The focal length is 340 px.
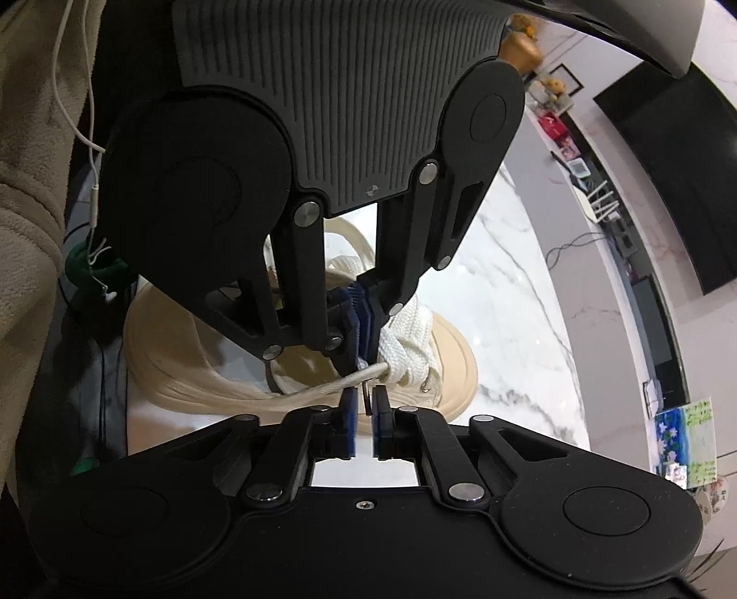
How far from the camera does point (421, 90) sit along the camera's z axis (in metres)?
0.069

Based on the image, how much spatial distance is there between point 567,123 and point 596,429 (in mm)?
1669

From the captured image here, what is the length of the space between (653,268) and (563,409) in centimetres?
132.7

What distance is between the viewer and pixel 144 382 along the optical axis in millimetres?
141

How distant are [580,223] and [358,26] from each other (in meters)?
1.589

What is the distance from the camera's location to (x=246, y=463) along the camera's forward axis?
0.078m

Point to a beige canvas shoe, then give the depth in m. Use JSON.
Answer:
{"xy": [452, 364], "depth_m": 0.231}

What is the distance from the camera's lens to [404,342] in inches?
6.91

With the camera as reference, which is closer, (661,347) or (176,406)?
(176,406)

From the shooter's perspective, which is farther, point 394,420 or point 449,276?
point 449,276

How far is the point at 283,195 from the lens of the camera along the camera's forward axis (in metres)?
0.068

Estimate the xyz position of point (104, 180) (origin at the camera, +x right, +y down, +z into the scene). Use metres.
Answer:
(-0.045, -0.023, 0.044)

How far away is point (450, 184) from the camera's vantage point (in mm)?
104

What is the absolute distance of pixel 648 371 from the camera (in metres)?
1.124

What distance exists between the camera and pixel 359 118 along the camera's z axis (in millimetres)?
67

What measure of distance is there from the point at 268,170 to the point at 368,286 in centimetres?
7.1

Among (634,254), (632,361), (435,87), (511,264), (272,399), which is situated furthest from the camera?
(634,254)

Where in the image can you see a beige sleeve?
(28, 161)

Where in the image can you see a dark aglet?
(366, 396)

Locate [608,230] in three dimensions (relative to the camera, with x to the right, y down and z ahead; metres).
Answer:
(1.174, -0.387, 1.337)
